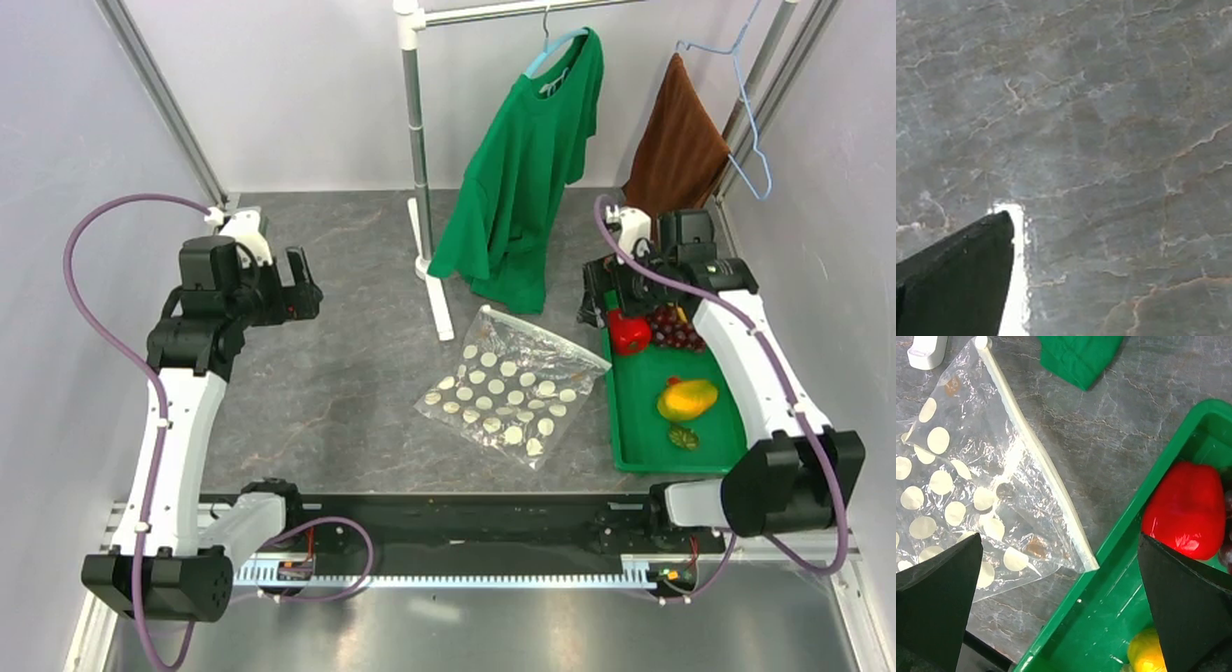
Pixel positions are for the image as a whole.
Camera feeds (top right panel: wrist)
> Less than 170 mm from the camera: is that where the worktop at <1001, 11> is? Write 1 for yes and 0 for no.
0
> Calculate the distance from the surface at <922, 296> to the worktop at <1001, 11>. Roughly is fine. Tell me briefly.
Looks like 327 mm.
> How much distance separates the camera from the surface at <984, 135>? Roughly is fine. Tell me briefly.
Depth: 406 mm.
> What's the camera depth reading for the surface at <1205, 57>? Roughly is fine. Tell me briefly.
Close to 404 mm.
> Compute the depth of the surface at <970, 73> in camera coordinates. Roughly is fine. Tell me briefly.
Somewhere near 409 mm.
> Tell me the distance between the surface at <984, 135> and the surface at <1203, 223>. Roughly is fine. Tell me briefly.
~155 mm
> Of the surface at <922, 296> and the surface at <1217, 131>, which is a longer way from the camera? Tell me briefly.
It would be the surface at <1217, 131>.
